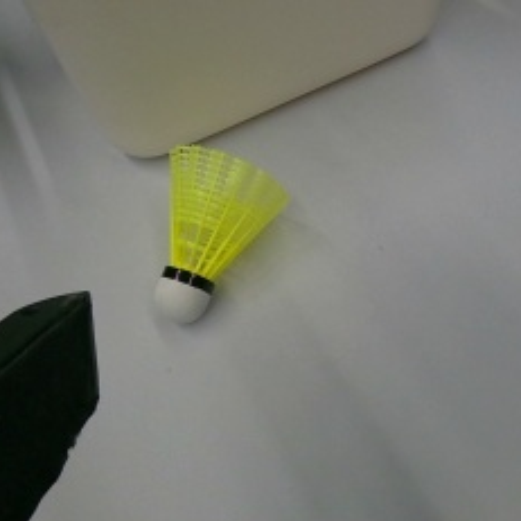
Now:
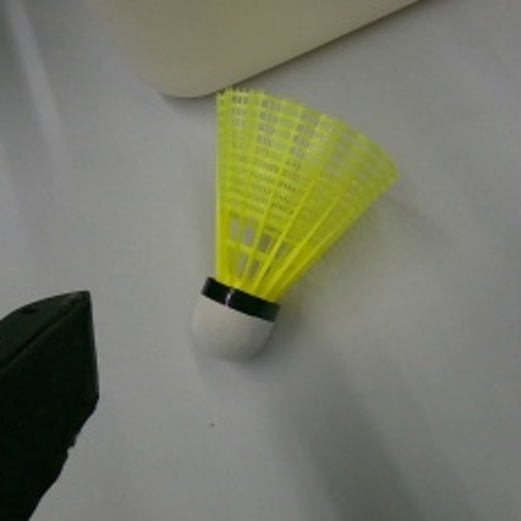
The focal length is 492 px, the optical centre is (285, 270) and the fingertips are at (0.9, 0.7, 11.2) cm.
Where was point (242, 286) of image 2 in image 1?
[188, 267]
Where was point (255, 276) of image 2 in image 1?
[197, 261]
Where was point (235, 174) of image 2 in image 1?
[182, 197]
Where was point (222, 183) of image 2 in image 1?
[174, 204]
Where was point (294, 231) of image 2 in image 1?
[221, 230]
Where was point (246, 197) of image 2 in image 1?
[190, 210]
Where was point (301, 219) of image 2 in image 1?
[225, 223]
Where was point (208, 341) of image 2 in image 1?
[165, 306]
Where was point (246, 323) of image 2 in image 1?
[192, 293]
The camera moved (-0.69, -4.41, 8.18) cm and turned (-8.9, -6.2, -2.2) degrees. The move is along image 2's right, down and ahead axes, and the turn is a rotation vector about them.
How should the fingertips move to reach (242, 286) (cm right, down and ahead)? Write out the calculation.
Match in image 1: (188, 267)
Lens distortion: small
With the camera's turn undone = (188, 267) rotated by (8.9, 6.2, 2.2) degrees = (243, 188)
Shift in y = 188 - 286 = -98 px
Pixels from centre = 188 - 270 = -82 px
Depth = (focal length · move down - pixels from centre · move ahead) / shift = (492 · (-4.41) - (-82) · 8.18) / (-98) = (-2169.72 - (-670.76)) / (-98) = -1498.96 / (-98) = 15.3 cm
Right of the camera = (x - centre x) · depth / focal length = (242 - 285) · 15.3 / 492 = -1.3 cm
Down from the camera = (y - centre y) · depth / focal length = (286 - 270) · 15.3 / 492 = 0.5 cm
From the fingertips = (right, down, depth) - fingertips = (-1.3, 0.5, 15.3) - (0.9, 0.7, 11.2) = (-2.2, -0.2, 4.1) cm
Between the fingers? no
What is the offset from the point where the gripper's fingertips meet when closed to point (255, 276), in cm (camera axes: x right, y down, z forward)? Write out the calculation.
Match in image 1: (197, 261)
Lens distortion: small
With the camera's turn undone = (197, 261) rotated by (8.9, 6.2, 2.2) degrees = (252, 182)
Shift in y = 182 - 276 = -94 px
Pixels from centre = 182 - 270 = -88 px
Depth = (focal length · move down - pixels from centre · move ahead) / shift = (492 · (-4.41) - (-88) · 8.18) / (-94) = (-2169.72 - (-719.84)) / (-94) = -1449.88 / (-94) = 15.4 cm
Right of the camera = (x - centre x) · depth / focal length = (255 - 285) · 15.4 / 492 = -0.9 cm
Down from the camera = (y - centre y) · depth / focal length = (276 - 270) · 15.4 / 492 = 0.2 cm
From the fingertips = (right, down, depth) - fingertips = (-0.9, 0.2, 15.4) - (0.9, 0.7, 11.2) = (-1.8, -0.5, 4.2) cm
Between the fingers? no
